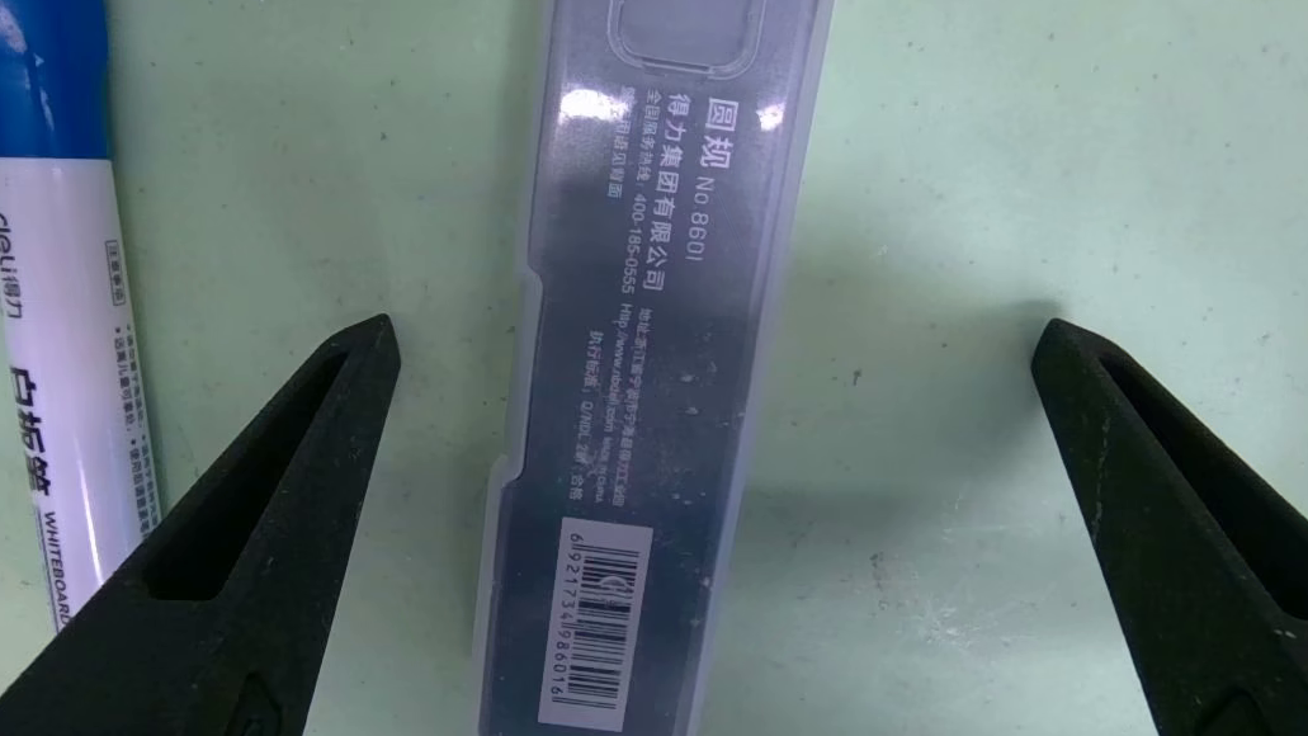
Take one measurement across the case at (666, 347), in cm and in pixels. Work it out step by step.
Real size ~ 3.2 cm
Edge pixels: (520, 330), (761, 359)
Size in pixels = sqrt((761 - 520)**2 + (359 - 330)**2) = 243 px
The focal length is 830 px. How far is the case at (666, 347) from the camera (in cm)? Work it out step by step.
Distance = focal length * real size / size in pixels = 830 * 3.2 / 243 = 10.9 cm
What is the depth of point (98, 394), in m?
0.114
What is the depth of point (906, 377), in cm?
12.1
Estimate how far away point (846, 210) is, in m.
0.116
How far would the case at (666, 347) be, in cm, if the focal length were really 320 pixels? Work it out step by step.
Distance = focal length * real size / size in pixels = 320 * 3.2 / 243 = 4.2 cm
